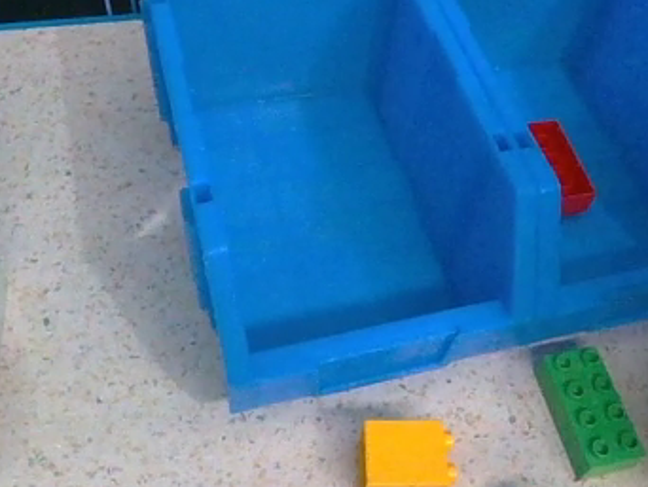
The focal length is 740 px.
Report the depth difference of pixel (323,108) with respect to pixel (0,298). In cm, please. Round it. By about 10 cm.
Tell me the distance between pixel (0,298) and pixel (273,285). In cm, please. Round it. About 15 cm, straight-line.
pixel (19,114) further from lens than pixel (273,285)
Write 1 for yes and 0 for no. 1
